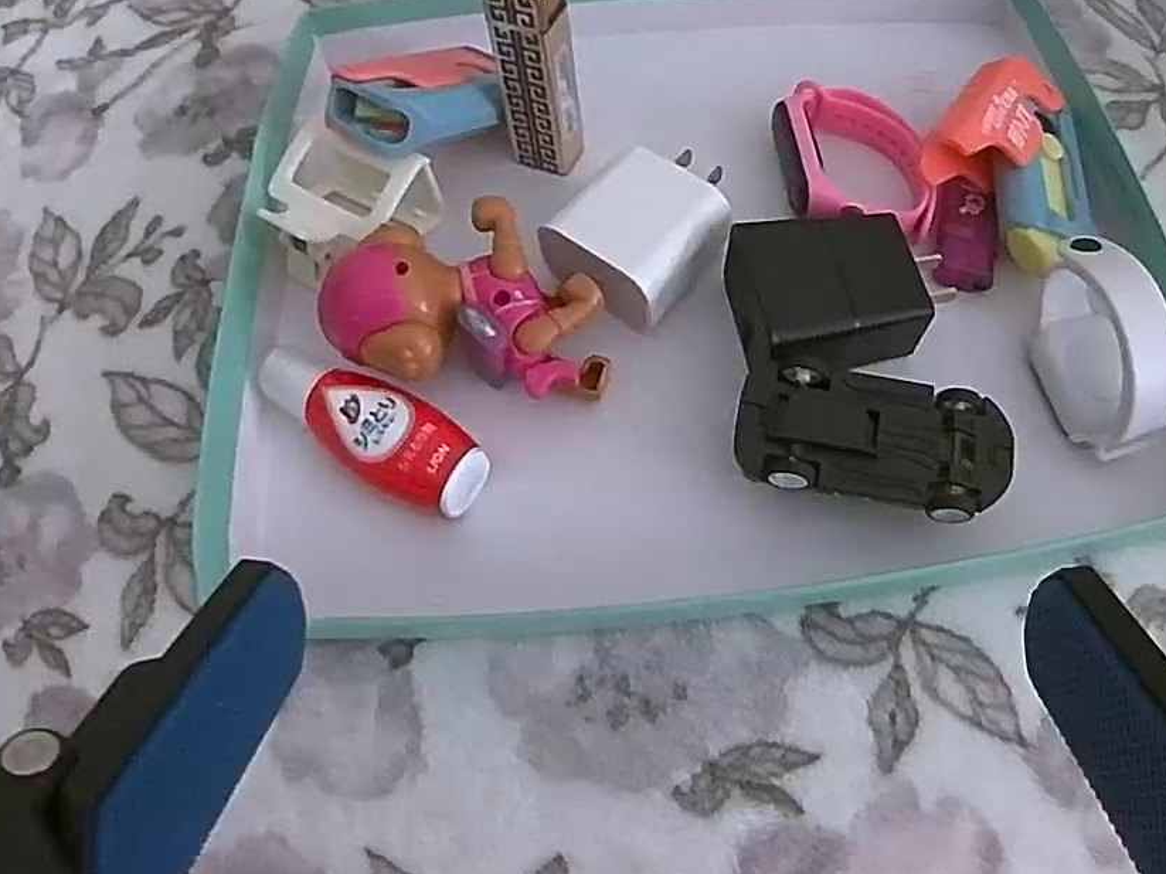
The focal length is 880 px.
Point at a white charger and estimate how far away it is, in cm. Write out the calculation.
Position in the image: (636, 237)
Edges: (589, 181), (692, 282)
Size in the image = sqrt((692 - 589)^2 + (282 - 181)^2) = 144 px
Physical size: about 4.2 cm
Distance from the camera = focal length * physical size / size in the image = 880 * 4.2 / 144 = 25.7 cm
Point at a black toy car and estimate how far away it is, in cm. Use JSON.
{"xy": [877, 435], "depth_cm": 21.6}
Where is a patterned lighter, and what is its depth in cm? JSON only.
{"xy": [533, 67], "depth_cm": 25.2}
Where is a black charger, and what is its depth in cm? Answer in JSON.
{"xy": [828, 286], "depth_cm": 23.4}
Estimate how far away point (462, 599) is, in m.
0.219
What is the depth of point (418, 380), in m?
0.229
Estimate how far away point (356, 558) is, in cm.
22.4
